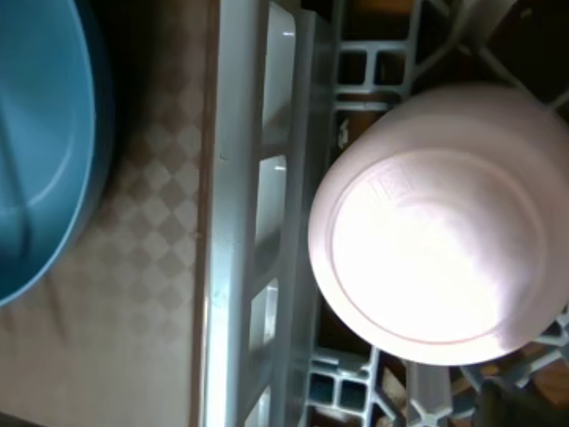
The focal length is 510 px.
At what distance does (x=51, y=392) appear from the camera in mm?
281

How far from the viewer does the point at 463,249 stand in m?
0.110

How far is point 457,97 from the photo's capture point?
0.409 ft

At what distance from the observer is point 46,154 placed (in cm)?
25.0

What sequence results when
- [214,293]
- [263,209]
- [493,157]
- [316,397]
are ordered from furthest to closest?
[316,397]
[263,209]
[214,293]
[493,157]

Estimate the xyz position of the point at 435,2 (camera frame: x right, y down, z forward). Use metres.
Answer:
(0.052, -0.073, 0.191)

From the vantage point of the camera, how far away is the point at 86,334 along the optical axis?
267 millimetres

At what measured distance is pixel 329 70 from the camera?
0.635ft

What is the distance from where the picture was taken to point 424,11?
7.64 inches

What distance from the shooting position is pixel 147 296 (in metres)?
0.253

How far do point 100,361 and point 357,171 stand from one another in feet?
0.687

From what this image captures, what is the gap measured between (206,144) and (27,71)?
10.1 cm

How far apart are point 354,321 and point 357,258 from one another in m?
0.018

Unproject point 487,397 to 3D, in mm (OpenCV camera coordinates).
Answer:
(36, 33, 96)

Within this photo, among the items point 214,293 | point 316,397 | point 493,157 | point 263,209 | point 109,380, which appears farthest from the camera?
point 109,380

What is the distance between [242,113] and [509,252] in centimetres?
6.6

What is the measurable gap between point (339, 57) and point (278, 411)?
134 millimetres

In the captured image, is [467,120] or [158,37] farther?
[158,37]

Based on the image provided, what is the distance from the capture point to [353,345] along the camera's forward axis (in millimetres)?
228

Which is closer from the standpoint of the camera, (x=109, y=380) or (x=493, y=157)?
(x=493, y=157)

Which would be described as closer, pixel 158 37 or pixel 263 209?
pixel 263 209

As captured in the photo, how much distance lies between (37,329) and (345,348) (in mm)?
174

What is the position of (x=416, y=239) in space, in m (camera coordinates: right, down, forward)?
(0.027, 0.006, 0.114)
